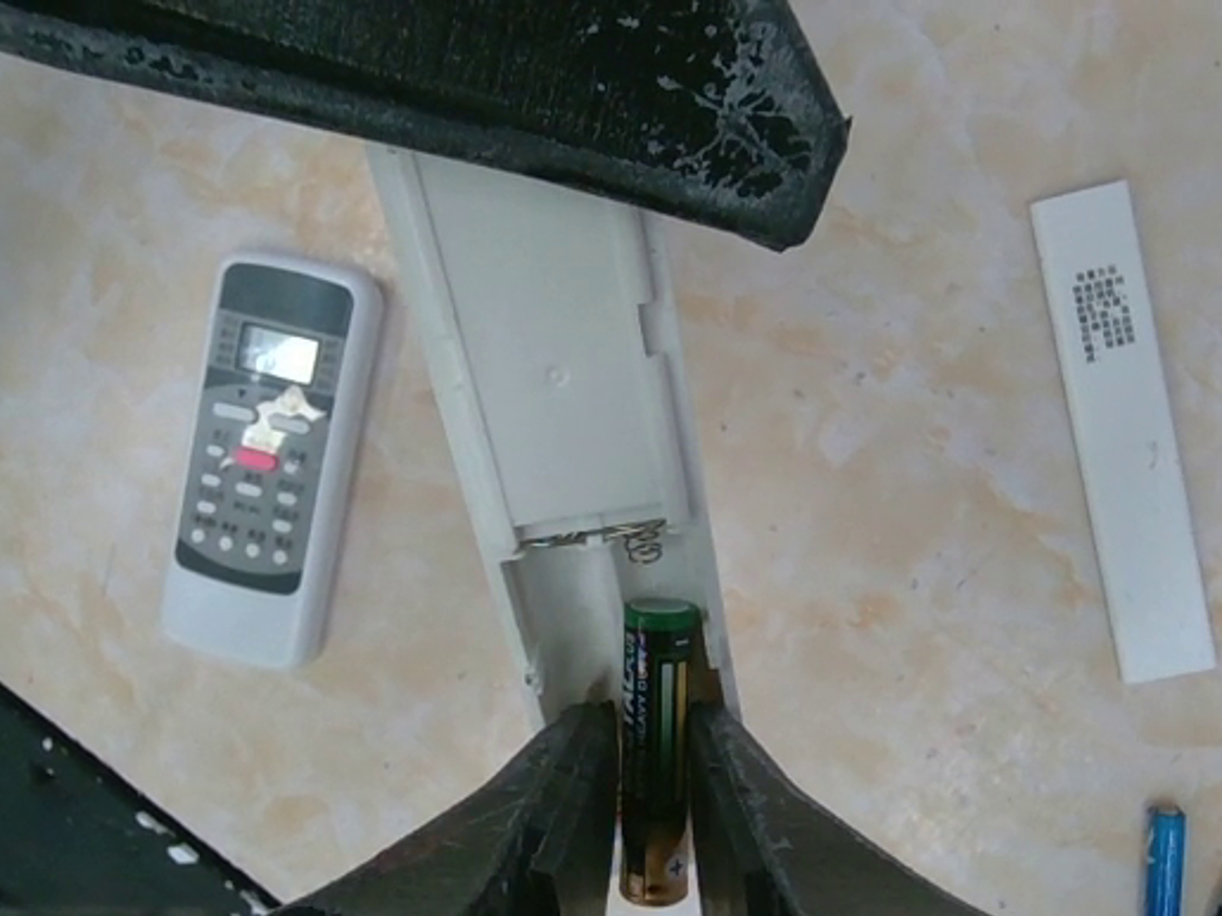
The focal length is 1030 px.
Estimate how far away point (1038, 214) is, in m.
0.309
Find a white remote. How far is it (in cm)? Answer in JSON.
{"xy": [297, 314], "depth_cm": 32.5}
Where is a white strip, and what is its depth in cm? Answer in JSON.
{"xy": [1087, 238], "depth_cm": 30.7}
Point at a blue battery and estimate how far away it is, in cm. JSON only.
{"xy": [1163, 817], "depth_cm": 31.7}
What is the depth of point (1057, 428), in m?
0.317
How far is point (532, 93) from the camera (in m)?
0.090
